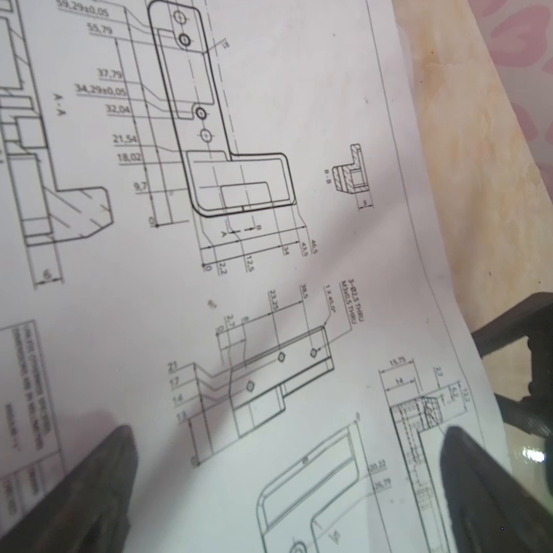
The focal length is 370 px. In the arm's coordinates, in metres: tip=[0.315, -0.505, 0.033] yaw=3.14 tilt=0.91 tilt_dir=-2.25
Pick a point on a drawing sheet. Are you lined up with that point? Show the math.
Drawing sheet: pixel (108, 211)
Spot straight below the gripper: (225, 426)
Offset right in the picture ≈ -0.040 m
Offset up in the picture ≈ 0.059 m
Picture right, in the arm's axes = (cos(yaw), sin(yaw)) = (cos(3.14), sin(3.14)) = (-1.000, 0.002)
Picture up, in the arm's axes = (-sin(yaw), cos(yaw)) = (-0.002, -1.000)
Move = offset right × picture right + offset up × picture up = -0.040 × (-1.000, 0.002) + 0.059 × (-0.002, -1.000) = (0.040, -0.059) m
Target = tip + move = (0.315, -0.505) + (0.040, -0.059) = (0.355, -0.564) m
Distance to move = √(0.040² + (-0.059)²) = 0.071 m
Lined up (within 0.02 m)? 0.071 ≥ 0.02, so no
